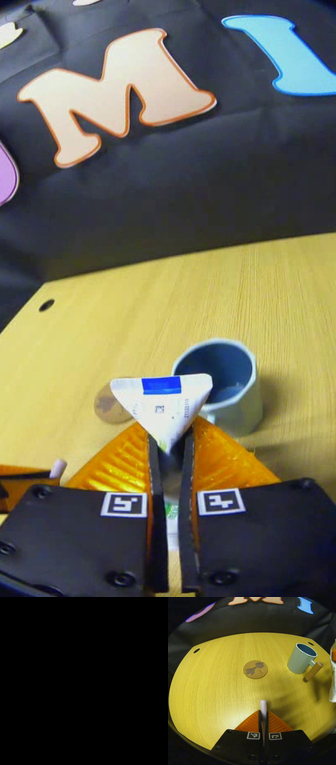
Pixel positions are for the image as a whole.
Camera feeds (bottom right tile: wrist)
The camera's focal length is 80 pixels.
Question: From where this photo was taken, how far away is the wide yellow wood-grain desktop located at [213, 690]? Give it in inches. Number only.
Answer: 8.4

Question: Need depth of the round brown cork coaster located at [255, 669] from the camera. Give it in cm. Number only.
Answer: 24.0

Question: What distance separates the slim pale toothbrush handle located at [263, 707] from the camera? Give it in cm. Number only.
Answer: 13.7

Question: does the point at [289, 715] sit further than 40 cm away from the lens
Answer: nope

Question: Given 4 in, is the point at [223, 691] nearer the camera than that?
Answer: nope

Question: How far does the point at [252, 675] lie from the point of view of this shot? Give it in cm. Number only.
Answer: 22.9

